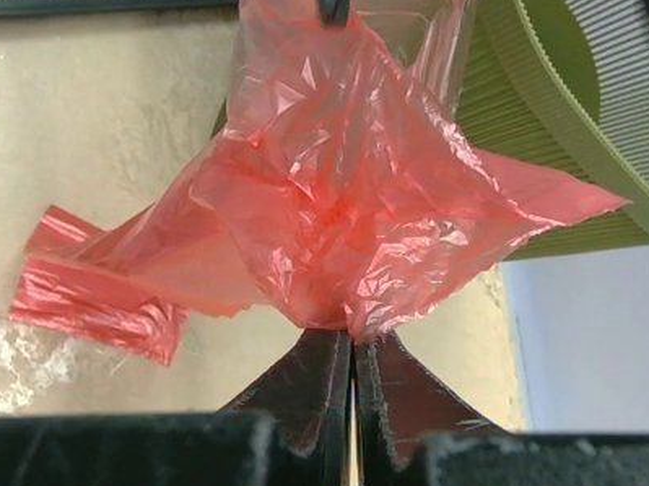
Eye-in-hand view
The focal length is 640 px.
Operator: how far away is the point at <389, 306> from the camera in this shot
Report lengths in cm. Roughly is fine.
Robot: 12
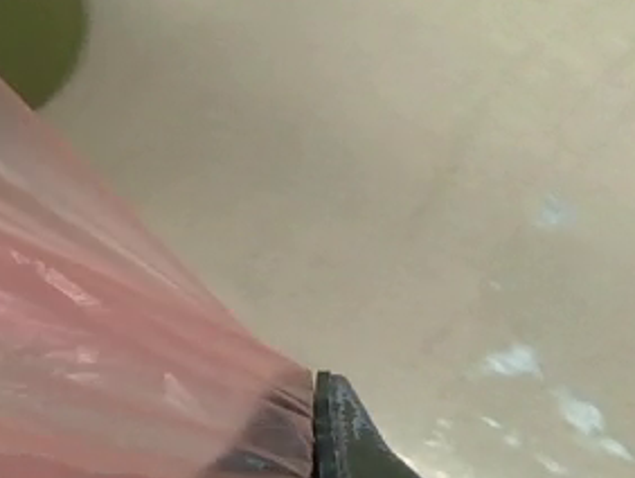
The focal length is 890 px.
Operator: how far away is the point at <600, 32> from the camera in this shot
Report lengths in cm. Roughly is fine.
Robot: 42
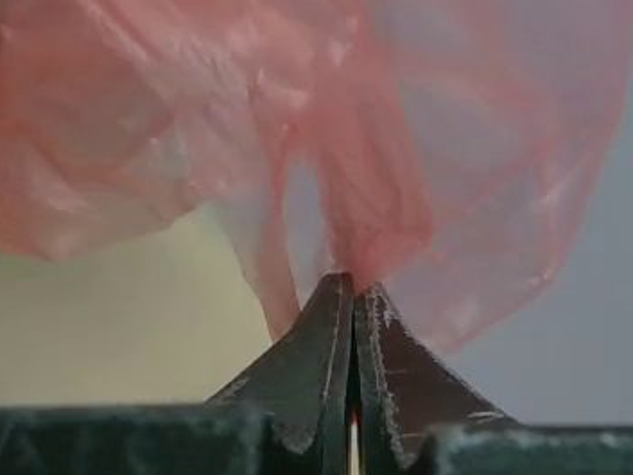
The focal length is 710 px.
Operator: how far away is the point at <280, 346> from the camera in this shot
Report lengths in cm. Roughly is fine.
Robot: 10
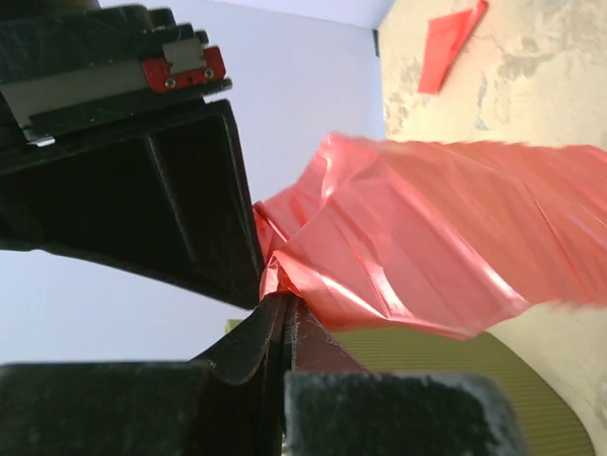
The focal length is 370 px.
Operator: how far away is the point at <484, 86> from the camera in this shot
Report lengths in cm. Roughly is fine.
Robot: 45
